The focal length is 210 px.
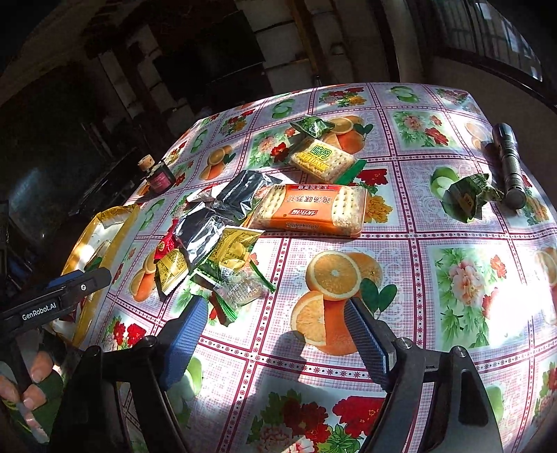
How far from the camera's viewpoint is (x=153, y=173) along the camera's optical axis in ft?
1.278

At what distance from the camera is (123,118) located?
2.221 metres

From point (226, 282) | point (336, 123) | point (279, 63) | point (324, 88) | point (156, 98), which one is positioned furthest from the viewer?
point (156, 98)

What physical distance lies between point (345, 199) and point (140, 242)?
0.338 metres

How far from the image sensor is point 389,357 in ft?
0.209

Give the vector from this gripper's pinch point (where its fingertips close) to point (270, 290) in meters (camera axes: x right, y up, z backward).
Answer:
(-0.005, -0.005, -0.046)

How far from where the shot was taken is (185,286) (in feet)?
0.731

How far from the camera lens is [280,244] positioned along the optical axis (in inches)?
8.42

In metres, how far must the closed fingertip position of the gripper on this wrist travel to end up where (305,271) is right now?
0.062

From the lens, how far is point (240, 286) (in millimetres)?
171

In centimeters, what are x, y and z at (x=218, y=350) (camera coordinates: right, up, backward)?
(-4.8, -9.4, -16.3)

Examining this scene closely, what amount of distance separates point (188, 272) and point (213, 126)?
0.440 metres

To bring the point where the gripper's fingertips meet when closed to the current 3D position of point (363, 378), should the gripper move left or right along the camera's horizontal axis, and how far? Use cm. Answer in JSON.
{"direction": "right", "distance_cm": 6.0}

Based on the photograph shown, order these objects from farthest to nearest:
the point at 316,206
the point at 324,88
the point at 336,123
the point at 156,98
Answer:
the point at 156,98, the point at 324,88, the point at 336,123, the point at 316,206

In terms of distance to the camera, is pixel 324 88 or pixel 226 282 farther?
pixel 324 88

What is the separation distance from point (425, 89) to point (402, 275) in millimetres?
399

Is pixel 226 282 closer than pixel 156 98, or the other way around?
pixel 226 282

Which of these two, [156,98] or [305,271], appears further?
[156,98]

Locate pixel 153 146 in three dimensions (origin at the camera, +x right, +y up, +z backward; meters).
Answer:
(-0.962, 0.743, -1.377)

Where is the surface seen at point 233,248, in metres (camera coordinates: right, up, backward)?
(-0.040, -0.008, -0.202)

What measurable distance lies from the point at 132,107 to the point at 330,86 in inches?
125.25

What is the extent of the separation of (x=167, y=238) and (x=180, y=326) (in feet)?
0.695

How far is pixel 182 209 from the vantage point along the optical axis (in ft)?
1.113

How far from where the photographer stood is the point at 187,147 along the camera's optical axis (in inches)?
20.75

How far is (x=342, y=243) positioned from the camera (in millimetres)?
191

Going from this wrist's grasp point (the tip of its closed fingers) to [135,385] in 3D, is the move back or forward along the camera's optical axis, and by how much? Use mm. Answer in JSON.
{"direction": "back", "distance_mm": 82}

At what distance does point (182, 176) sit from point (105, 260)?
25.7 centimetres
